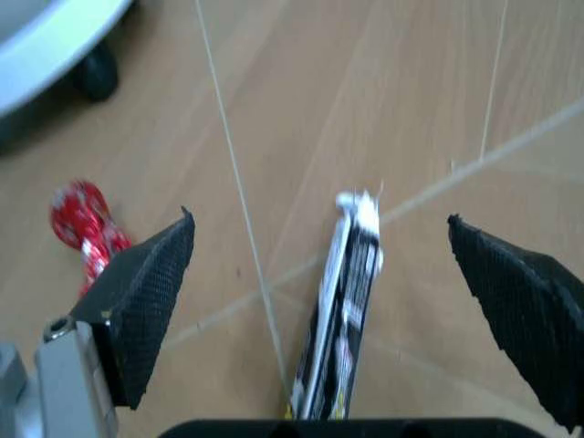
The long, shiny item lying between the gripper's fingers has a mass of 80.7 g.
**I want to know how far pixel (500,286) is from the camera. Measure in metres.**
0.09

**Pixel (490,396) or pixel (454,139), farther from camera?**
pixel (454,139)

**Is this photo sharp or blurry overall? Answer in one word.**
Blurry

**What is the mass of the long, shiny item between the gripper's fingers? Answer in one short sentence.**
Its mass is 80.7 g.

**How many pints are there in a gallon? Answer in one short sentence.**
There are 8 pints in a gallon.

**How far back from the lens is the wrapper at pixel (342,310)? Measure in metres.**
0.21

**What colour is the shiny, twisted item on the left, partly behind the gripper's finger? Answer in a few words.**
Red with some silvery white

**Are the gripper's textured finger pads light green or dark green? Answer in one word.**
Black

